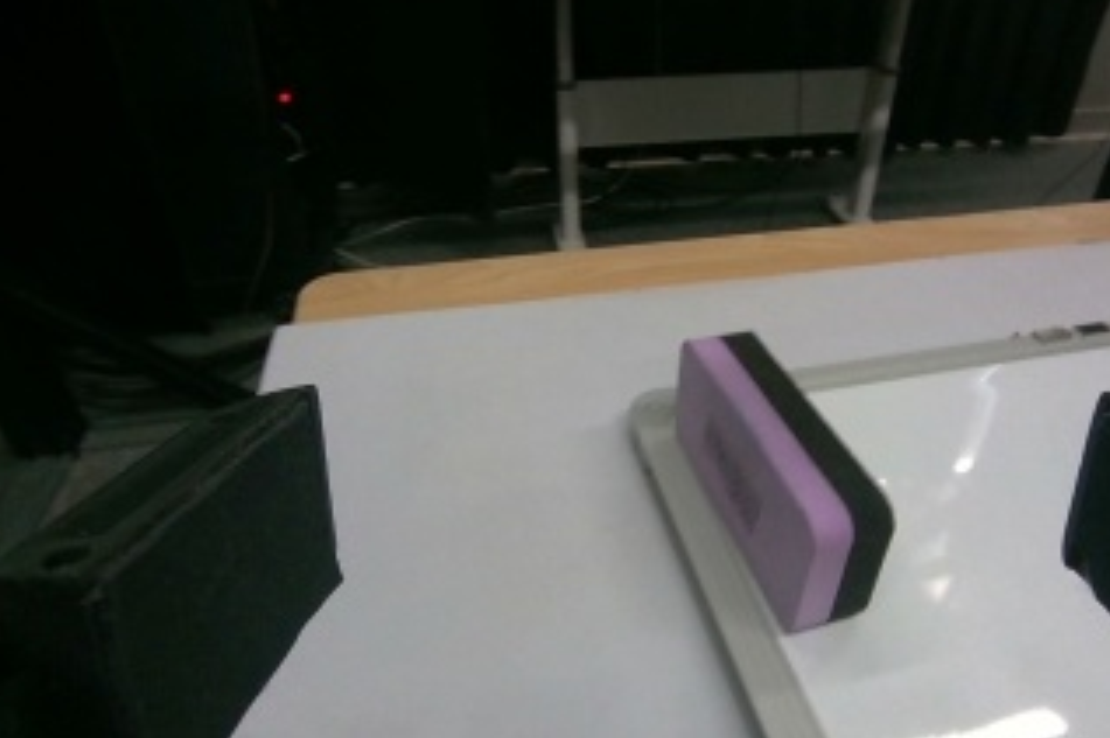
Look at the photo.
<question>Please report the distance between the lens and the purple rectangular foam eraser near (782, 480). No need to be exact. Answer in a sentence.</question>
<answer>The depth of the purple rectangular foam eraser near (782, 480) is 23 cm.</answer>
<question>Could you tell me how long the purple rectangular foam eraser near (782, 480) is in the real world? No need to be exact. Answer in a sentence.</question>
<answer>The longest side of the purple rectangular foam eraser near (782, 480) is approximately 11 cm.</answer>
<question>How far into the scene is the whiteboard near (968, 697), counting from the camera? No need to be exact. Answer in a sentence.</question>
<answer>In this image, the depth of the whiteboard near (968, 697) is roughly 23 cm.</answer>
